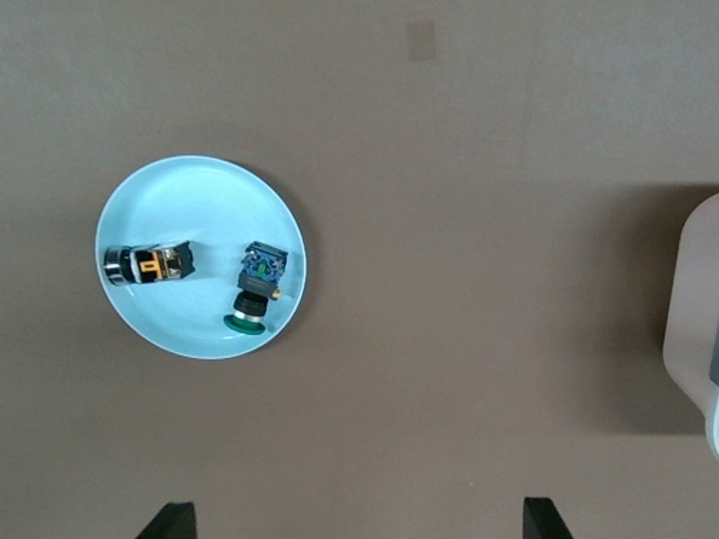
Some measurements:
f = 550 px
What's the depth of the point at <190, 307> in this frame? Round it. approximately 53 cm
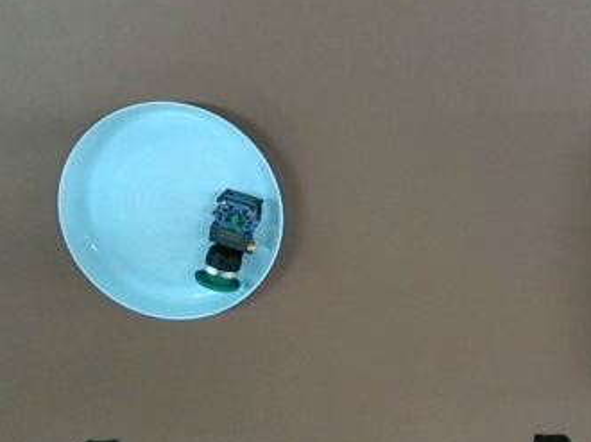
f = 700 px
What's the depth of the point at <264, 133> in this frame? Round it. approximately 57 cm
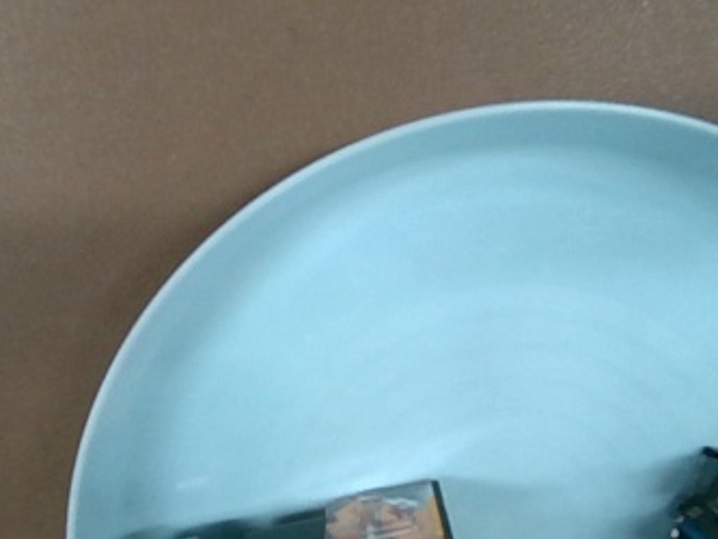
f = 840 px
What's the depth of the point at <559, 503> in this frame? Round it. approximately 18 cm
